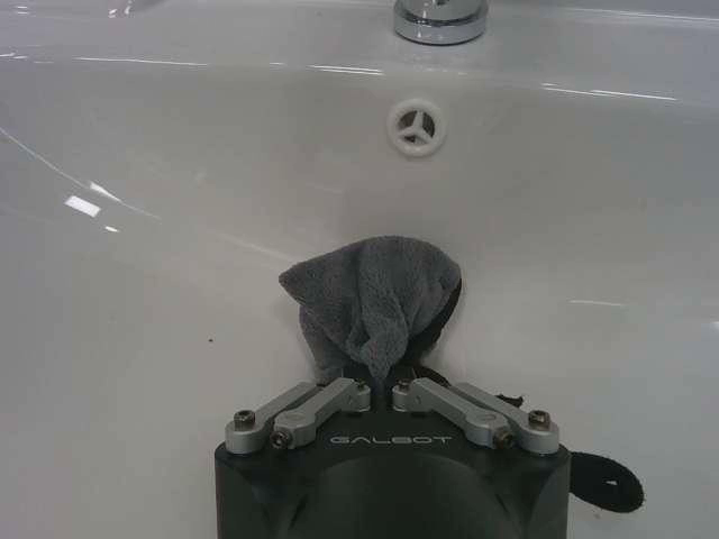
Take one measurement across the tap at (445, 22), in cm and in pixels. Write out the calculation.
True size ~ 4.6 cm
Endpoints: (394, 22), (485, 22)
Size in the image = 485 - 394 = 91 px
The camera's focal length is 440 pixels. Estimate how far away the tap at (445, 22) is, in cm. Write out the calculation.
Depth = focal length * true size / size in the image = 440 * 4.6 / 91 = 22.2 cm
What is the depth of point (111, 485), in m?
0.203
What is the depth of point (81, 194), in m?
0.272
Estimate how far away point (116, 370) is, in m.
0.239
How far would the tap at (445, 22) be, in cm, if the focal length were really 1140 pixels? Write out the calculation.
Depth = focal length * true size / size in the image = 1140 * 4.6 / 91 = 57.6 cm
